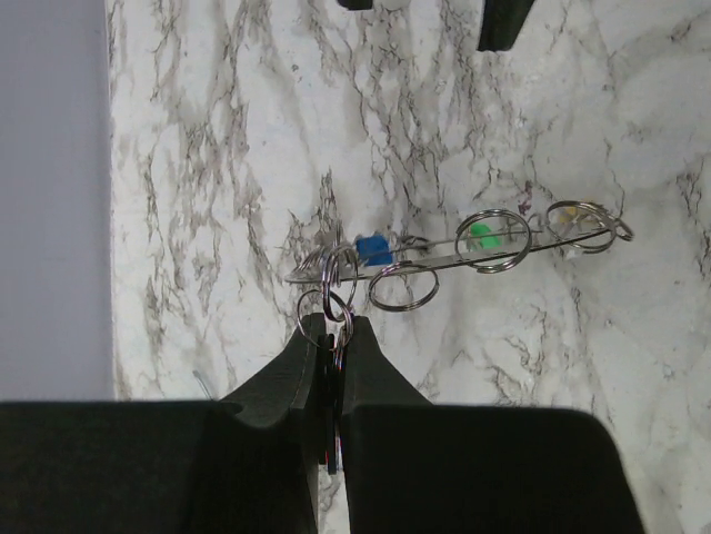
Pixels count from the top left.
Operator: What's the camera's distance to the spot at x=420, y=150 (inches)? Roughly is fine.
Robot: 14in.
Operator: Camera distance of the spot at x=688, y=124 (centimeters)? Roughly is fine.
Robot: 27cm.
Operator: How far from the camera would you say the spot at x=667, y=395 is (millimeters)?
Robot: 282mm.
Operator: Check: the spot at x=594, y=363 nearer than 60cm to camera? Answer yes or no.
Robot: Yes.
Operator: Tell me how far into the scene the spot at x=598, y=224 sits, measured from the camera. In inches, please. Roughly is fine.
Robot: 12in.
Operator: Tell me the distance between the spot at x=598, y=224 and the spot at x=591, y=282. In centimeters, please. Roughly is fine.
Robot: 4cm.
